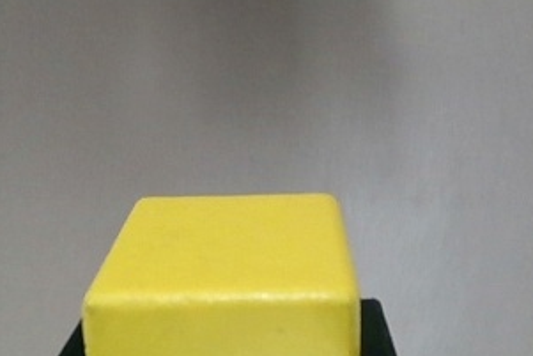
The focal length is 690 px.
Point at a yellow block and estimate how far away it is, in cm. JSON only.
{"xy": [224, 300], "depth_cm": 12.5}
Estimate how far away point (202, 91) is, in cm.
34.8
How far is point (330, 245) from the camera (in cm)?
14.5
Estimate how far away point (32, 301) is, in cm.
35.6
